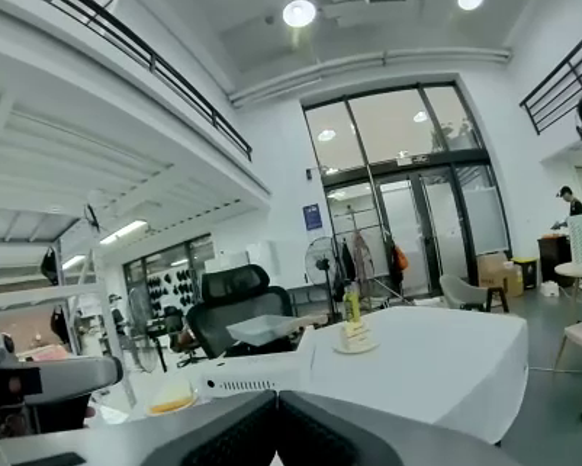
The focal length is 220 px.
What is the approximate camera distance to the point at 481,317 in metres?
0.596

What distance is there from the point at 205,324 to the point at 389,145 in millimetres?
4510

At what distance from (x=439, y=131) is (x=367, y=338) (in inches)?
195.05

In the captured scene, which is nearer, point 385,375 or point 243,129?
point 385,375

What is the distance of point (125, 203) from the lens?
267.5 centimetres

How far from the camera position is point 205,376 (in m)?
0.426

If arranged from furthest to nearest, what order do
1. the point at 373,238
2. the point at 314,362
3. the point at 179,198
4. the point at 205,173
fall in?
the point at 373,238 → the point at 179,198 → the point at 205,173 → the point at 314,362

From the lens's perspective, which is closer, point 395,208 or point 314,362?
point 314,362

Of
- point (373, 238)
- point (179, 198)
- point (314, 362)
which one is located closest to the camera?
point (314, 362)

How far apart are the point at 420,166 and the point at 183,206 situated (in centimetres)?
439.8

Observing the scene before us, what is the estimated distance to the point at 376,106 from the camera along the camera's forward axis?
4325 millimetres

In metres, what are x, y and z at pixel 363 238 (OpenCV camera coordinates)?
(1.288, 0.078, 3.852)

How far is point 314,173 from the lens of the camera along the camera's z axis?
407.1 centimetres

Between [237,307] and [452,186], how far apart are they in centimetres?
447.9

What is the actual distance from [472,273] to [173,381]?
4673mm

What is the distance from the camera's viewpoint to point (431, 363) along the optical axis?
1.346ft

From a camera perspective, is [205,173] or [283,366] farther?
[205,173]

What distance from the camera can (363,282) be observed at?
3555 mm

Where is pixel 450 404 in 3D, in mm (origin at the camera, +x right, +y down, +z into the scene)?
(284, 276, 257)

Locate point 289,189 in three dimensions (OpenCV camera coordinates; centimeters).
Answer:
(-2.6, -81.2, 414.4)

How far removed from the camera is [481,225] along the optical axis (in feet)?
11.553

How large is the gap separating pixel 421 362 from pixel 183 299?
5.061 metres

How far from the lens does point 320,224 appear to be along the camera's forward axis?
3901mm
